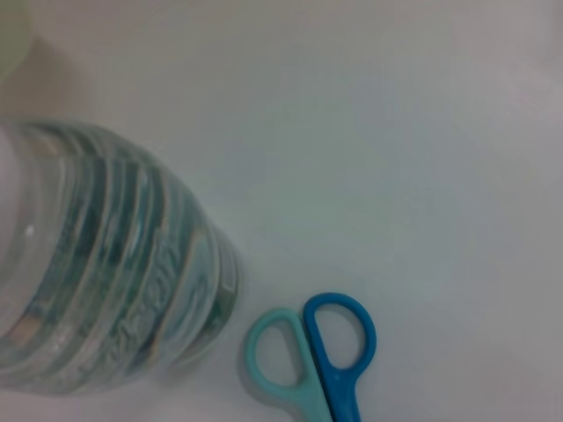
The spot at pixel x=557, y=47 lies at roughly 24.6 centimetres from the camera.
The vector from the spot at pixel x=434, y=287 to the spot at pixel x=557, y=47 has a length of 12.6 centimetres.
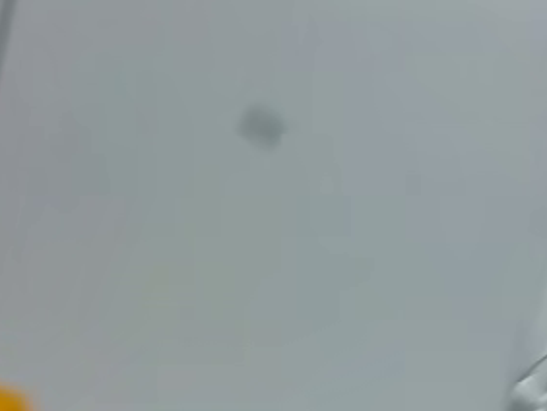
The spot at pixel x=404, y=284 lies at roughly 80.4 centimetres from the camera.
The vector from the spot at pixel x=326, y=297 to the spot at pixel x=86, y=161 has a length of 19.3 centimetres.
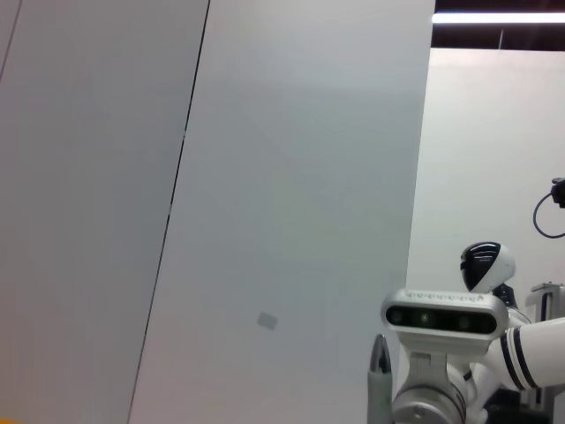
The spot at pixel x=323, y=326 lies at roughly 82.5 centimetres from the camera.
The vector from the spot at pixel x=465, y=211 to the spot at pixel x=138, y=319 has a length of 210.0 centimetres.
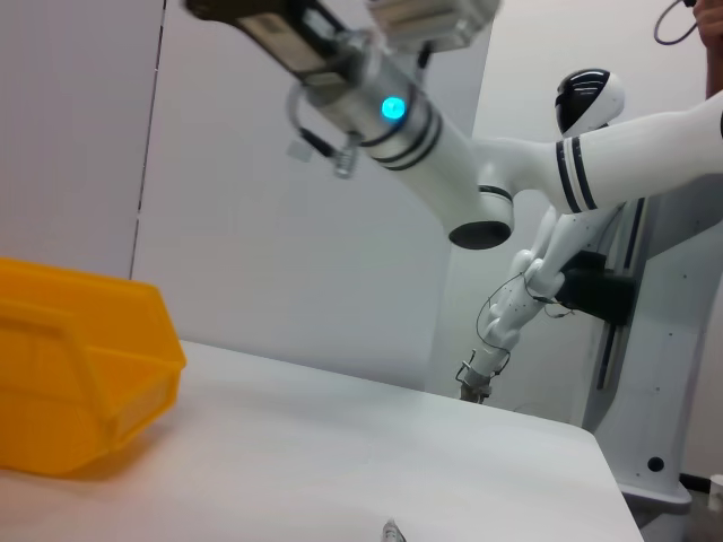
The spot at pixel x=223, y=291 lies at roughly 88.8 centimetres from the camera.
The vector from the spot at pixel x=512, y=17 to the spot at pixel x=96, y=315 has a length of 226.6 centimetres.
